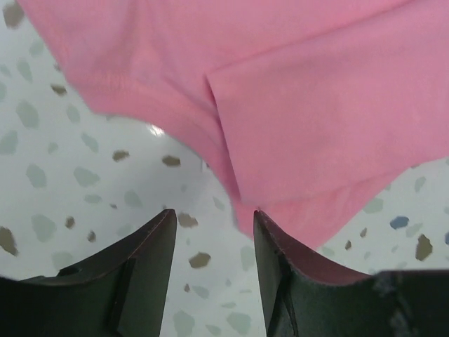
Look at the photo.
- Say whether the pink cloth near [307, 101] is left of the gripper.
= no
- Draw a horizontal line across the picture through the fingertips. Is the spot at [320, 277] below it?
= yes
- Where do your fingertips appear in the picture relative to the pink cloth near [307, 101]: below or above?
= below
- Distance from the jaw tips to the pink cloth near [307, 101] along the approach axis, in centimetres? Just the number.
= 8.7
